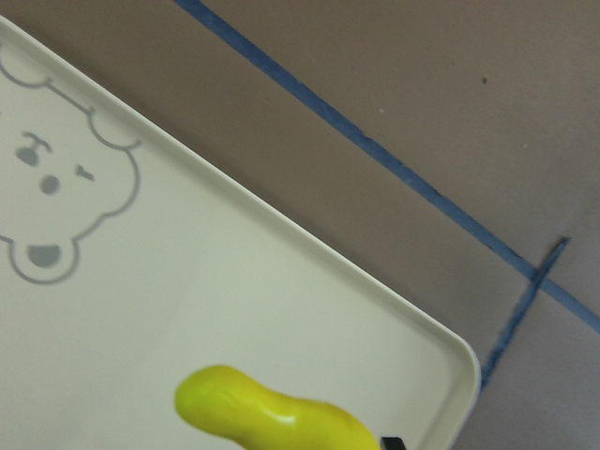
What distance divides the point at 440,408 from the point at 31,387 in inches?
10.05

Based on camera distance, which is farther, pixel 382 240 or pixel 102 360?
pixel 382 240

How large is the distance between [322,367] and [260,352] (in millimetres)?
42

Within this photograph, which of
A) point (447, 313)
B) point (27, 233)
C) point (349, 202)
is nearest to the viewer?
point (27, 233)

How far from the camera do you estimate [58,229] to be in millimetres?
241

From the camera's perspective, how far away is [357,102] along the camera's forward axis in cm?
28.0

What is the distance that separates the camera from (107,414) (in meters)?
0.251

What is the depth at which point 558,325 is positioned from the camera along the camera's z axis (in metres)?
0.324

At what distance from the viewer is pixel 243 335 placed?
26.8 cm

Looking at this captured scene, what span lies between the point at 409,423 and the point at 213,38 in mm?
277

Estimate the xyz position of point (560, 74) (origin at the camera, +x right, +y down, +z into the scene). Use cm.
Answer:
(18.8, -11.1, 31.4)

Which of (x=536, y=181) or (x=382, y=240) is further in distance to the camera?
(x=536, y=181)

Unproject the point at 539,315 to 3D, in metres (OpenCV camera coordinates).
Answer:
(0.176, 0.065, 0.320)

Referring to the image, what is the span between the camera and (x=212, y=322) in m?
0.263

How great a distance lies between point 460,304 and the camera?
30.4 centimetres

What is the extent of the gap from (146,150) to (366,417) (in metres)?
0.218

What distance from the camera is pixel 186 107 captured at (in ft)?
0.840

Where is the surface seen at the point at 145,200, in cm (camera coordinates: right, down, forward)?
(-8.9, -1.6, 25.1)

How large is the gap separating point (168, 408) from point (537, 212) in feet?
0.926

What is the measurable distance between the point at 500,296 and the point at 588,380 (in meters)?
0.106

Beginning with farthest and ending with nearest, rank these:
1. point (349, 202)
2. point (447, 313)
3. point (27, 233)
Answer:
1. point (447, 313)
2. point (349, 202)
3. point (27, 233)

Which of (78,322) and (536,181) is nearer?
(78,322)

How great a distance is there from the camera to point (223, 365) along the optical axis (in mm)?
266
